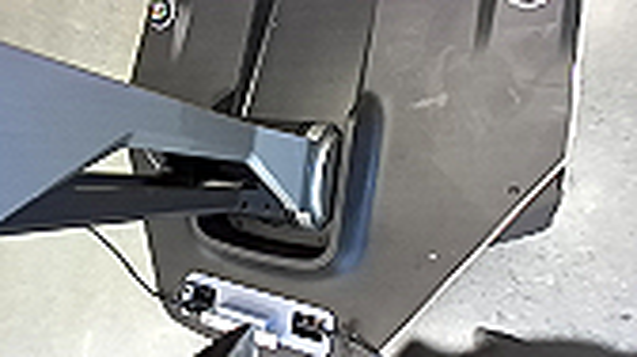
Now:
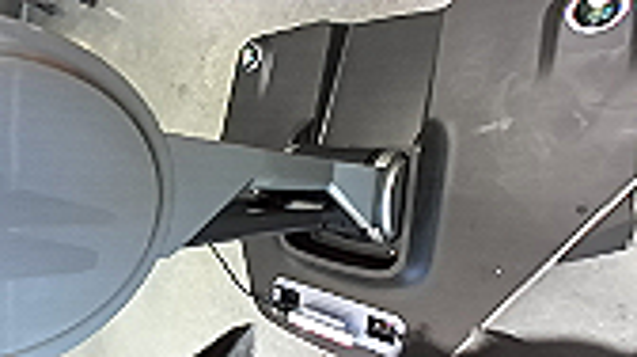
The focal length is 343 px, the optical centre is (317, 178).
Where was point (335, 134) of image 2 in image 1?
[260, 107]
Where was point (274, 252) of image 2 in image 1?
[187, 242]
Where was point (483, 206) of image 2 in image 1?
[418, 187]
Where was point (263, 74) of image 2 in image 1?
[177, 32]
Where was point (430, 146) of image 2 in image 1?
[365, 121]
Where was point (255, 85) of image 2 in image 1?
[169, 45]
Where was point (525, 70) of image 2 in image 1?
[462, 43]
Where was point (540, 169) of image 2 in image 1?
[475, 147]
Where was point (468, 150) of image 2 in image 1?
[404, 126]
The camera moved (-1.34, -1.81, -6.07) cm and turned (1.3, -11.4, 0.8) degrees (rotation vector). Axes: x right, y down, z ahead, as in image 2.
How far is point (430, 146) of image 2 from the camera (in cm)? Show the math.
In image 1: (365, 121)
Lens distortion: small
With the camera's turn undone = (365, 121) rotated by (-1.3, 11.4, -0.8) degrees = (436, 125)
Disparity in y = 125 - 146 = -21 px
Pixels from centre = 125 - 178 = -53 px
Depth = (focal length * move down - pixels from centre * move ahead) / disparity = (343 * (-1.81) - (-53) * (-6.07)) / (-21) = (-620.83 - 321.71) / (-21) = -942.54 / (-21) = 44.9 cm
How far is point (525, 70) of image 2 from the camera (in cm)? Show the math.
In image 1: (462, 43)
Lens distortion: small
With the camera's turn undone = (462, 43) rotated by (-1.3, 11.4, -0.8) degrees = (547, 34)
Disparity in y = 34 - 70 = -36 px
Pixels from centre = 34 - 178 = -144 px
Depth = (focal length * move down - pixels from centre * move ahead) / disparity = (343 * (-1.81) - (-144) * (-6.07)) / (-36) = (-620.83 - 874.08) / (-36) = -1494.91 / (-36) = 41.5 cm
